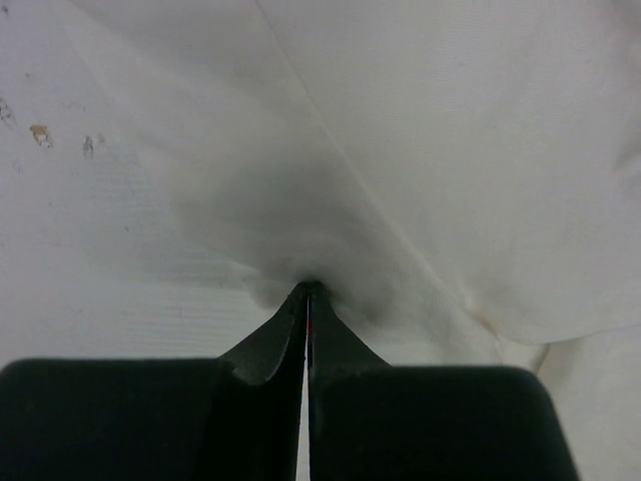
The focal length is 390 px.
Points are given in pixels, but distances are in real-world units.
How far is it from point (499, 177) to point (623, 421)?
151mm

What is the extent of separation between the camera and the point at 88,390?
0.107 ft

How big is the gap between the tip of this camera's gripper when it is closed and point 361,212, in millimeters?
45

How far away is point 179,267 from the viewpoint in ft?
0.459

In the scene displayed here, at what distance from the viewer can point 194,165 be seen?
0.119 meters

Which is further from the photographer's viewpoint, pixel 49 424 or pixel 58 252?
pixel 58 252

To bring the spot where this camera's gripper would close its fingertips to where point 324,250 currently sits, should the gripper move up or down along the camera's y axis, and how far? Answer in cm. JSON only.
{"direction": "up", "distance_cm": 2.2}

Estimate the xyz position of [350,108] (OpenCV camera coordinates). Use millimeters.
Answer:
(6, -38, 110)

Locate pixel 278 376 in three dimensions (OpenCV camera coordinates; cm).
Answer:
(-0.8, 2.3, 6.8)

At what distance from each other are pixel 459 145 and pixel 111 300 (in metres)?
0.137

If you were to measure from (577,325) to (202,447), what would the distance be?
15.9 centimetres

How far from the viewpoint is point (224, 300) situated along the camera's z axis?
149 mm

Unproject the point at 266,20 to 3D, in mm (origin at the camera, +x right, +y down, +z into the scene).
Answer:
(-15, -57, 98)

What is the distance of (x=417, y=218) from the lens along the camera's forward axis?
0.422ft

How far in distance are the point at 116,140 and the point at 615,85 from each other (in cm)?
14.2

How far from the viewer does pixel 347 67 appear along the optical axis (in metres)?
0.105

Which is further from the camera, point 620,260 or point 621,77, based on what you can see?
point 620,260

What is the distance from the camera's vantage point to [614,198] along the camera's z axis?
0.405ft

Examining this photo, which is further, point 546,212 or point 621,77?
point 546,212

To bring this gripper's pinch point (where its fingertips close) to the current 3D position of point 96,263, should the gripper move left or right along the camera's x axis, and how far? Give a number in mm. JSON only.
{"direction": "left", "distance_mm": 75}

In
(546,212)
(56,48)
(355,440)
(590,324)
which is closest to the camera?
(355,440)

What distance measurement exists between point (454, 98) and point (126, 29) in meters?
0.088

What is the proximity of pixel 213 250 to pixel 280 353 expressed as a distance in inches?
2.49

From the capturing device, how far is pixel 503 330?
5.95 inches

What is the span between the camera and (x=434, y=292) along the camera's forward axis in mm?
142

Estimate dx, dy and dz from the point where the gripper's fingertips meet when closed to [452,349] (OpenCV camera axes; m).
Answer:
(0.058, 0.017, 0.006)

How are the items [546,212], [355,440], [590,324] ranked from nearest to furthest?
[355,440] → [546,212] → [590,324]
